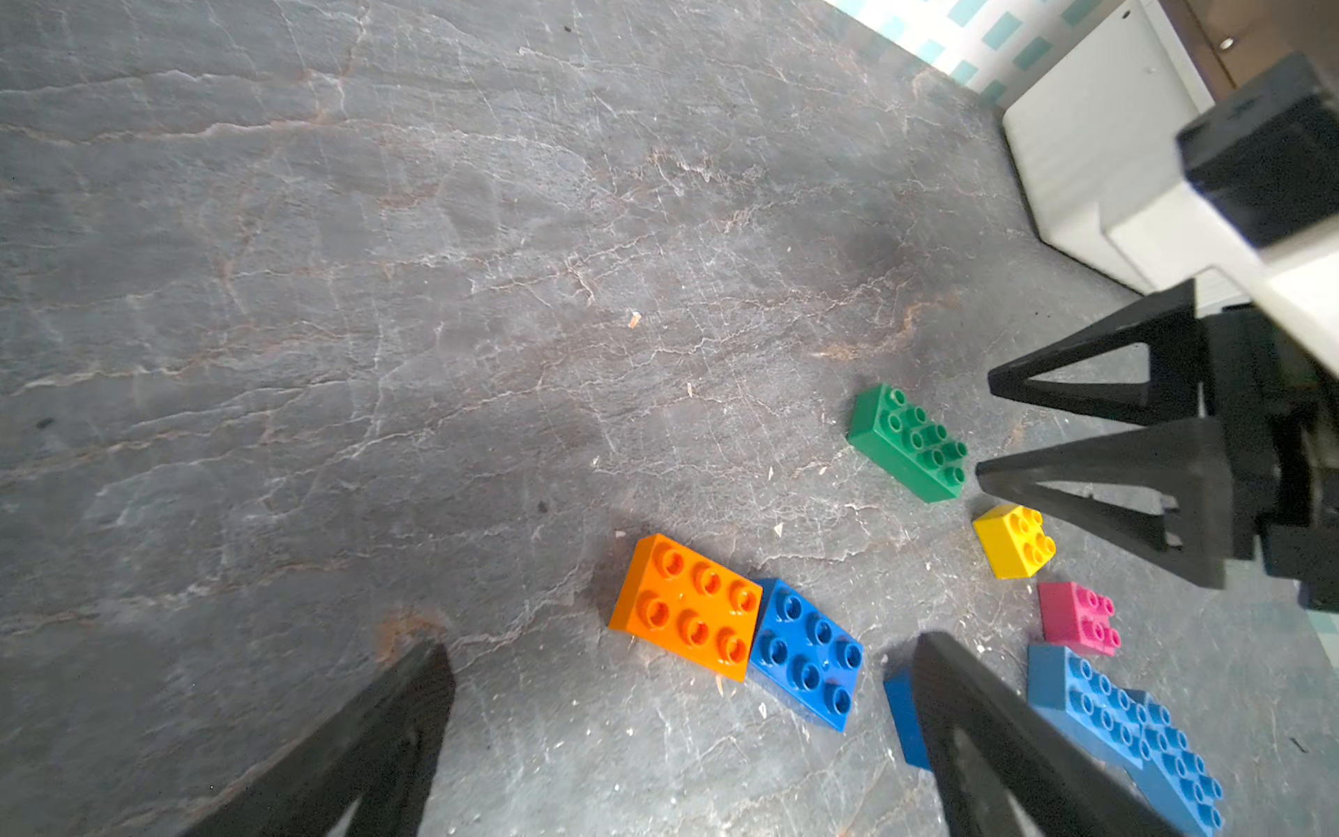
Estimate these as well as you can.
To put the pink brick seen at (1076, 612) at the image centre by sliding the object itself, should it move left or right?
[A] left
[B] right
A
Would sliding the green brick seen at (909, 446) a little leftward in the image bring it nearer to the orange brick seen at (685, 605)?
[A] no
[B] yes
B
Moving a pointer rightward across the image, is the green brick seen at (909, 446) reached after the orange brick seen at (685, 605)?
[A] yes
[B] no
A
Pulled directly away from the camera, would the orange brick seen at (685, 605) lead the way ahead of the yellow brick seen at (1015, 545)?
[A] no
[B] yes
A
